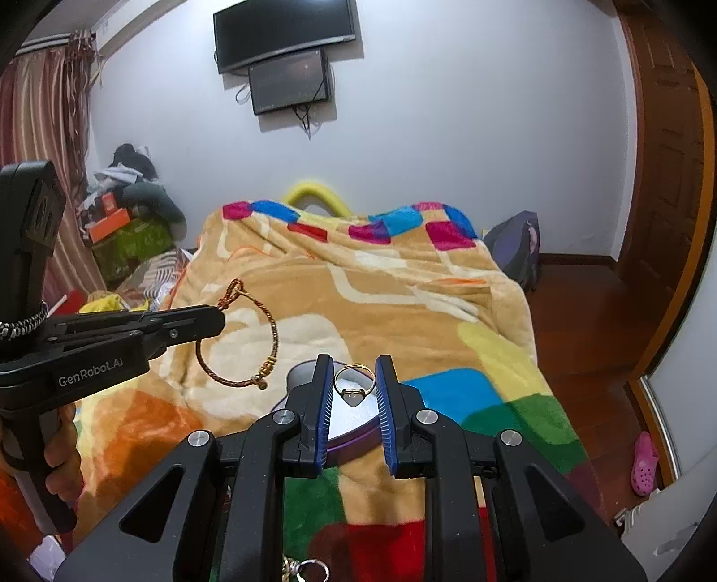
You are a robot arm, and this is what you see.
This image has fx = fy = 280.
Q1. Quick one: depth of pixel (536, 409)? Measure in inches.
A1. 7.9 in.

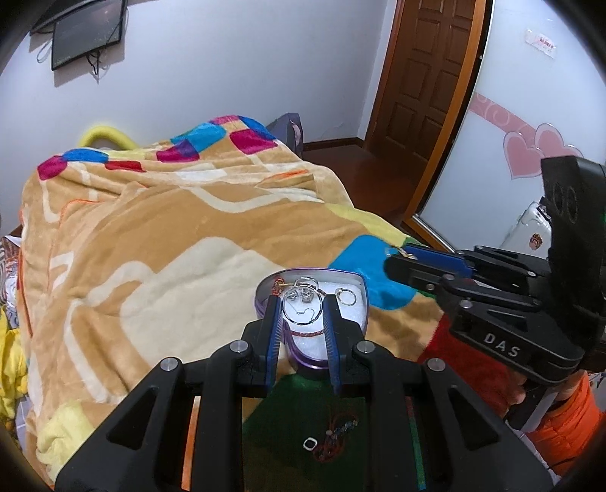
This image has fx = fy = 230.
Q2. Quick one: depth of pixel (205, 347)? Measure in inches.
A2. 6.9 in.

